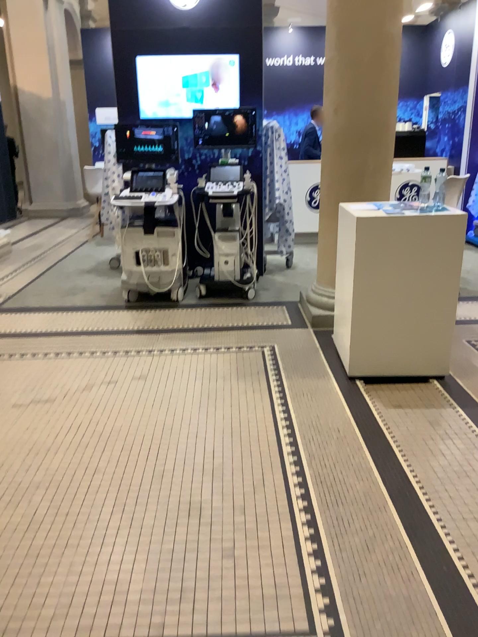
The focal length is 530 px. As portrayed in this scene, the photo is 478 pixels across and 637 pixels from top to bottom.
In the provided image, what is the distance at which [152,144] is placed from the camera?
15.4 feet

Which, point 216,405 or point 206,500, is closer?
point 206,500

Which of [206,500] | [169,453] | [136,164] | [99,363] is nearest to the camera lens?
[206,500]

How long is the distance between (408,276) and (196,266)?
7.75 feet

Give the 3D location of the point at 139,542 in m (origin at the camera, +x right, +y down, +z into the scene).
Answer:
(-0.36, 0.85, 1.94)

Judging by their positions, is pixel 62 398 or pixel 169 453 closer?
pixel 169 453

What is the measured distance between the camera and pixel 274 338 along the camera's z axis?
12.9 ft

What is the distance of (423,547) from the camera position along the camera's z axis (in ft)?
6.20

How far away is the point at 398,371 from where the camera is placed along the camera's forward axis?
320 cm

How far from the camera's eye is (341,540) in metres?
1.94

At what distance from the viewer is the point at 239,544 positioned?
1921 mm

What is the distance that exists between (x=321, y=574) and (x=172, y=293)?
3.32m

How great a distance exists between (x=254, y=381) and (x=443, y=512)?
4.73 feet

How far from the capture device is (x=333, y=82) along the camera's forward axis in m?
3.77

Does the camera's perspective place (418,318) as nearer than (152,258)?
Yes

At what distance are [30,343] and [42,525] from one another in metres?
2.16

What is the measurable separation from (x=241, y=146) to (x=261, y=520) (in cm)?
371

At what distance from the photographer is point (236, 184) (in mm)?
4727

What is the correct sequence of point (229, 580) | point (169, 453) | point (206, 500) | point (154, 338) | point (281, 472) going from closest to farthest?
1. point (229, 580)
2. point (206, 500)
3. point (281, 472)
4. point (169, 453)
5. point (154, 338)

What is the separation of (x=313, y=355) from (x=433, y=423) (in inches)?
41.6

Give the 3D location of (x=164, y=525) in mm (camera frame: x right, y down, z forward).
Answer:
(-282, 818, 2029)

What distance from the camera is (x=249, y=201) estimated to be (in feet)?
15.8

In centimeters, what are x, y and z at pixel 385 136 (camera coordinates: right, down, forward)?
(106, -125, 380)
